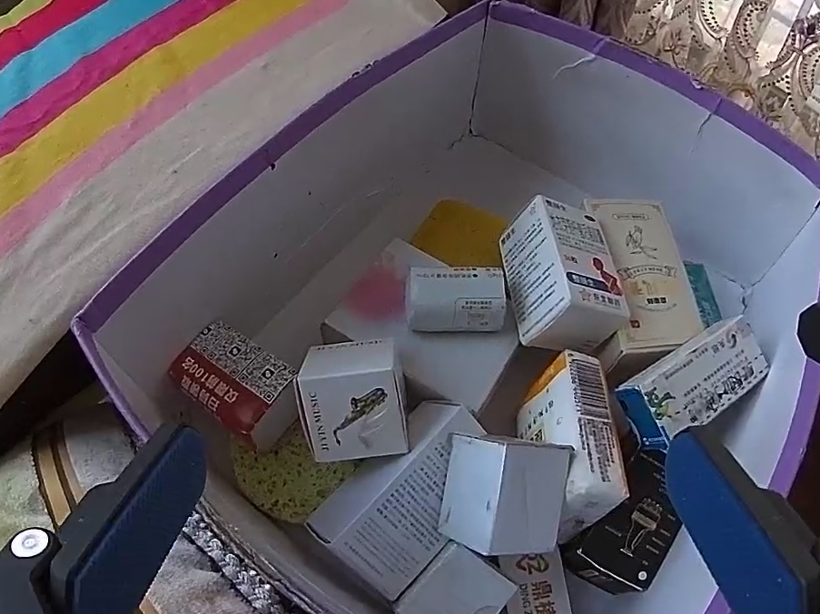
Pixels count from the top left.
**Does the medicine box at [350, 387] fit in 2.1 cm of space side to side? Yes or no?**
No

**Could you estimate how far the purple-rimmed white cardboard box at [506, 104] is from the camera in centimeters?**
37.3

